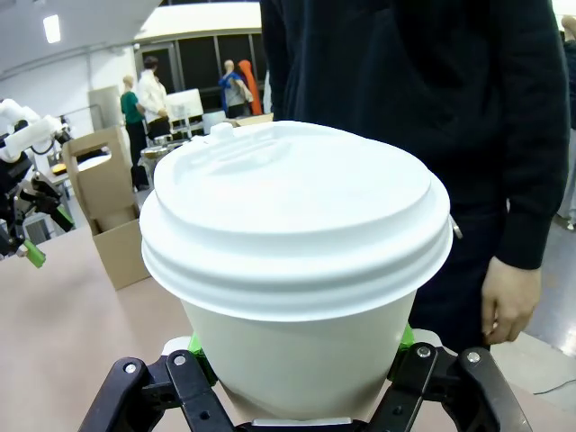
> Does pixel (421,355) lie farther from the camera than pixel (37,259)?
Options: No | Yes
No
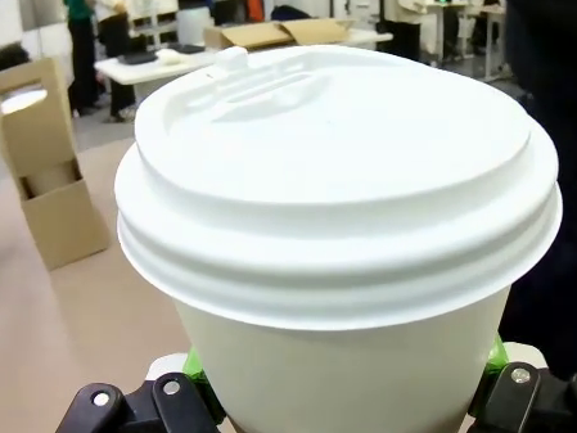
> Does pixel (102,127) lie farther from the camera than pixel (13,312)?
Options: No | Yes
Yes
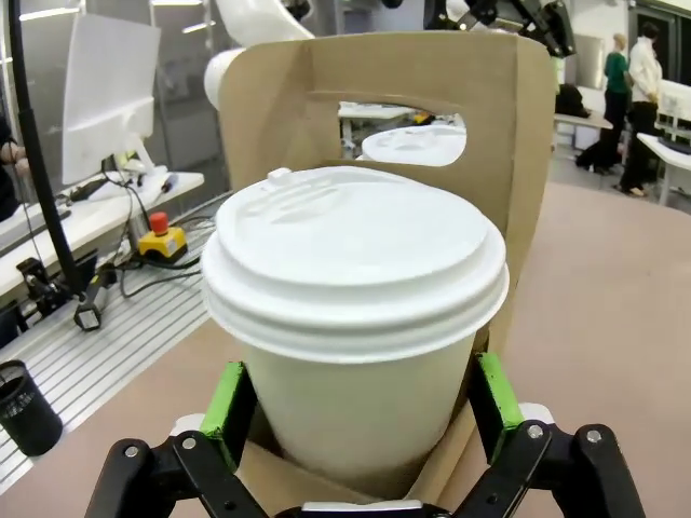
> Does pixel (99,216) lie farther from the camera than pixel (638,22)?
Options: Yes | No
No
